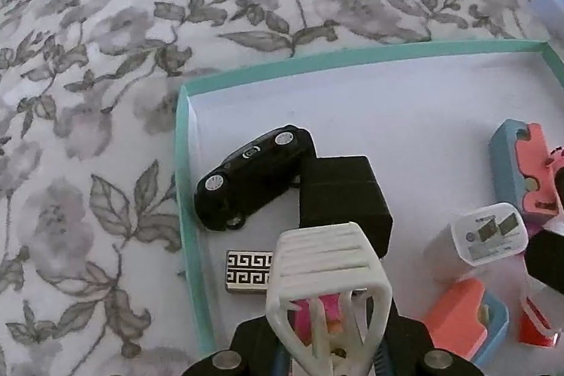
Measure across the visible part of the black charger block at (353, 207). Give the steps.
Actual size ≈ 4.1 cm
Endpoints: (299, 207), (387, 207)
Apparent size = 387 − 299 = 88 px
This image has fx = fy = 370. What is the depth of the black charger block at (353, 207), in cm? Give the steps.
Depth = focal length × actual size ÷ apparent size = 370 × 4.1 ÷ 88 = 17.2 cm
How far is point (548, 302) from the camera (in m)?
0.138
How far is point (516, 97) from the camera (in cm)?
26.0
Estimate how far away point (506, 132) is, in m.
0.221
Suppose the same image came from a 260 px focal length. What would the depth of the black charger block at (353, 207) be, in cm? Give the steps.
Depth = focal length × actual size ÷ apparent size = 260 × 4.1 ÷ 88 = 12.1 cm
